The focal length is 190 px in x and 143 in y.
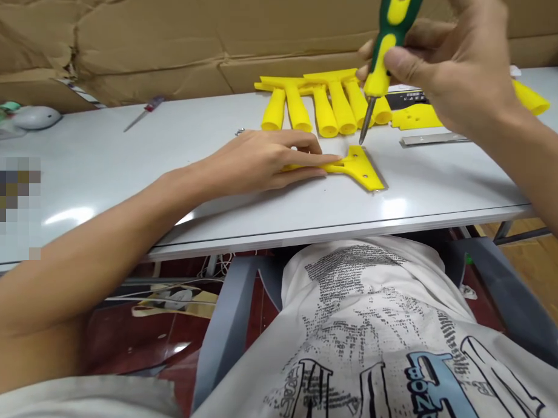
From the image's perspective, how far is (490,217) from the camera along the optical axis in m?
0.156

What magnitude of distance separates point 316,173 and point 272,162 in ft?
0.204

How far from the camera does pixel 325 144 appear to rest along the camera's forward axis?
281 mm

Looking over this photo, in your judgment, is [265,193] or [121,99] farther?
[121,99]

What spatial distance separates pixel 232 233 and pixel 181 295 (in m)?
0.879

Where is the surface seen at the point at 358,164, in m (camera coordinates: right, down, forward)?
(0.099, -0.075, 0.227)

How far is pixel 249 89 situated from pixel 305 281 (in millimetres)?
516

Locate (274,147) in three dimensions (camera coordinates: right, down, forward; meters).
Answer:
(-0.002, -0.075, 0.187)

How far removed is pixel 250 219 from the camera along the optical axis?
254 millimetres

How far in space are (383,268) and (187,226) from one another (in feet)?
1.002

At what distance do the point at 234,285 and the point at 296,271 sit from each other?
0.115m

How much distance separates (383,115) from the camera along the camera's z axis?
0.246m

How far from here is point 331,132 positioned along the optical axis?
0.270m

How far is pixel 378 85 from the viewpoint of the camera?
0.152 metres

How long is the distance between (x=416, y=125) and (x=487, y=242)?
34.4 cm

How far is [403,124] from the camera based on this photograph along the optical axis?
0.240m

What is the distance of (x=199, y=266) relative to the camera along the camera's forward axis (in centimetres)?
121.2

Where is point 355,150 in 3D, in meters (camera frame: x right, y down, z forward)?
(0.101, -0.107, 0.242)

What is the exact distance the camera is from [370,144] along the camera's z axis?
0.810 ft
